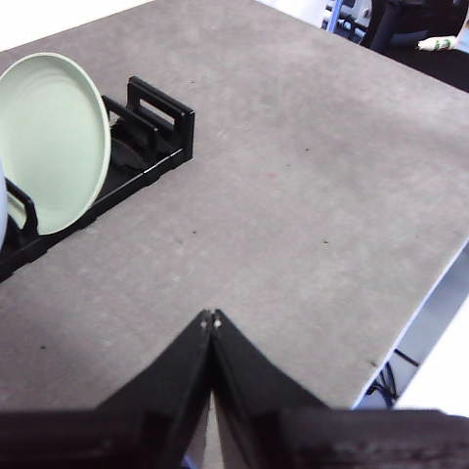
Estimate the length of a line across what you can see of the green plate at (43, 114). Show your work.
Real size: about 18.5 cm
Edge pixels: (20, 59), (84, 211)
Apparent size = sqrt((84 - 20)^2 + (211 - 59)^2) = 165 px
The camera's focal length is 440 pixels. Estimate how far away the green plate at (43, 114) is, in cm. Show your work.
Distance = focal length * real size / apparent size = 440 * 18.5 / 165 = 49.3 cm
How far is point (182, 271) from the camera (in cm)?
50.8
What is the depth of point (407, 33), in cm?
155.6
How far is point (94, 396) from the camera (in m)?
0.41
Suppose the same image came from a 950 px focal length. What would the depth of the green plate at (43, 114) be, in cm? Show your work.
Distance = focal length * real size / apparent size = 950 * 18.5 / 165 = 106.5 cm
